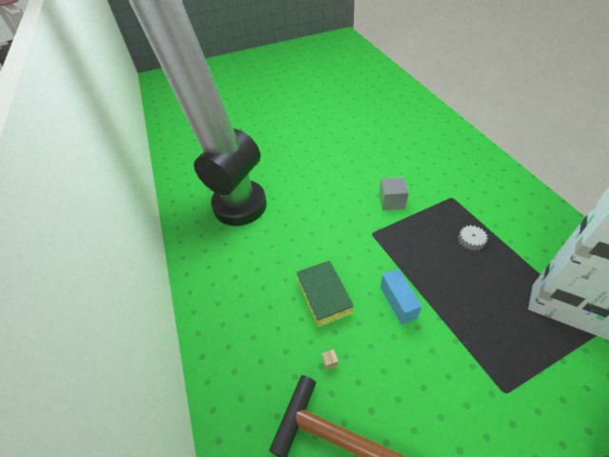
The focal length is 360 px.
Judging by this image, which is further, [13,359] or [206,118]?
[206,118]

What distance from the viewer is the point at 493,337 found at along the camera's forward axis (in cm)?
60.7

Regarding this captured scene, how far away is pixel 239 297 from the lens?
2.254 feet

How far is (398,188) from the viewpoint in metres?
0.780

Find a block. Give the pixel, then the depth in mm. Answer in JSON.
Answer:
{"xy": [400, 296], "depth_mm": 619}

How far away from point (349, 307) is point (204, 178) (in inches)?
14.98

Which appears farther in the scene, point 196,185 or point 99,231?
point 196,185

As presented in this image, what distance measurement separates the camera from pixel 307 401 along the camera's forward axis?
54.3 cm

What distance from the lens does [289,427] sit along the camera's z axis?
514 mm

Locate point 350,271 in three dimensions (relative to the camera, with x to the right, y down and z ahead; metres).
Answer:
(0.090, 0.084, 0.709)

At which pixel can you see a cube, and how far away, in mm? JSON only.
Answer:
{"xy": [329, 359], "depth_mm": 580}

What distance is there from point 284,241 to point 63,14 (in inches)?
21.07

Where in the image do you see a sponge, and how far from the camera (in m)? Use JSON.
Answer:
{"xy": [324, 293], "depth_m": 0.647}

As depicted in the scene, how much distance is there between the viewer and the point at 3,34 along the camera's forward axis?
6.772 ft

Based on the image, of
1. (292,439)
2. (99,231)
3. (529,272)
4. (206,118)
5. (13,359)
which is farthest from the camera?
(529,272)

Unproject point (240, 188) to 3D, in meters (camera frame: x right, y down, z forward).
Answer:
(-0.133, -0.084, 0.756)

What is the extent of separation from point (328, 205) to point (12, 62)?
589 millimetres

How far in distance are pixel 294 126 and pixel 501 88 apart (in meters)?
2.063

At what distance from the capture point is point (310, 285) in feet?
2.167

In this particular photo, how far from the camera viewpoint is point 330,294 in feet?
2.117
